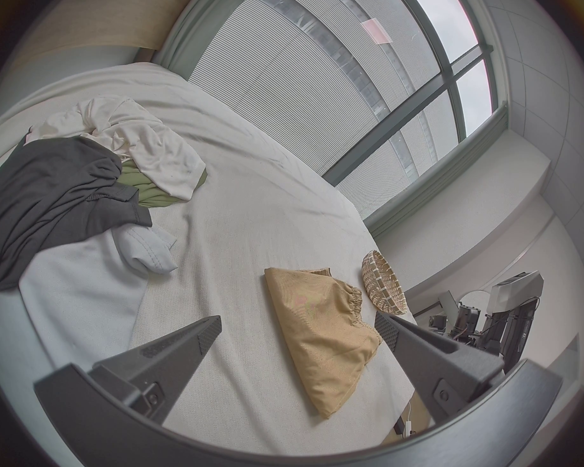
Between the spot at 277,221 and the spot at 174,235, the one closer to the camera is the spot at 174,235.
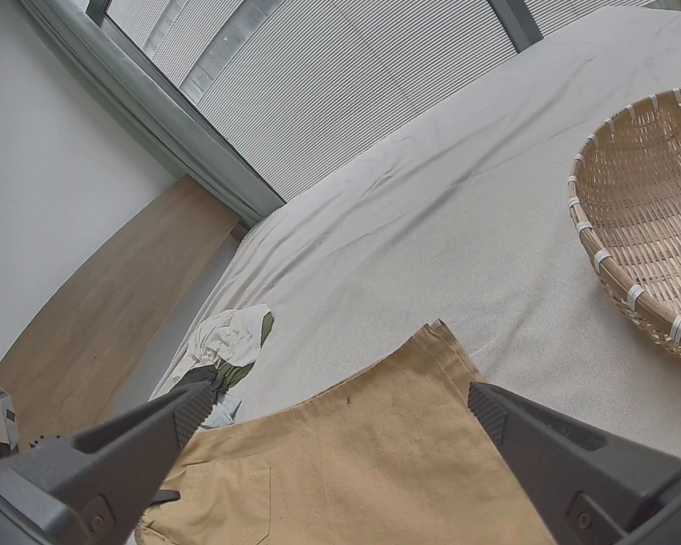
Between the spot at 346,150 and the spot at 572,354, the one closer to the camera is the spot at 572,354.
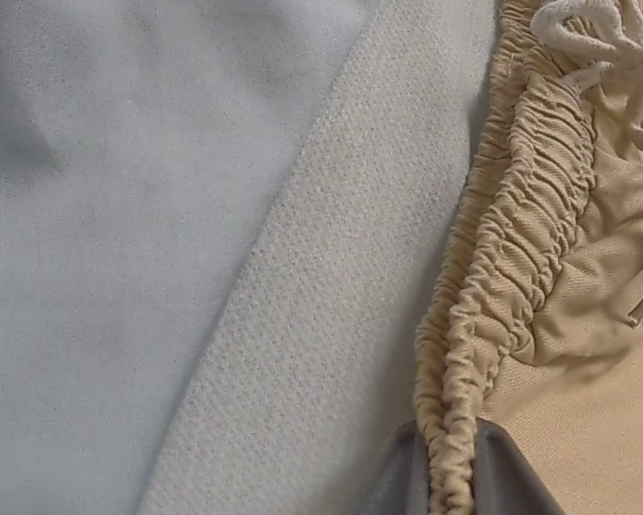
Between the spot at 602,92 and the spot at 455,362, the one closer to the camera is the spot at 455,362.
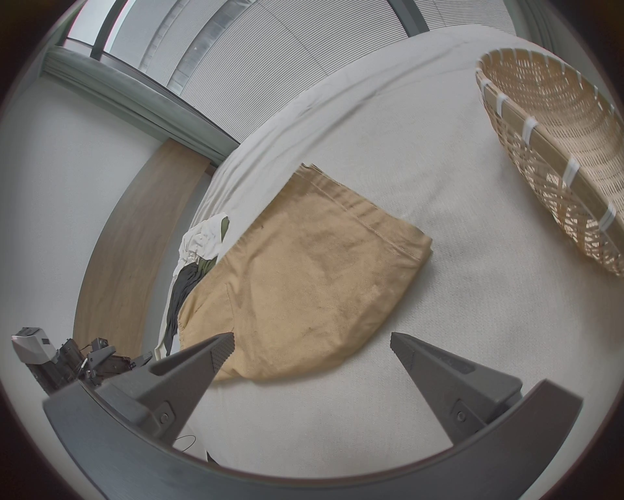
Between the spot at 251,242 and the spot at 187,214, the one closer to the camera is the spot at 251,242.
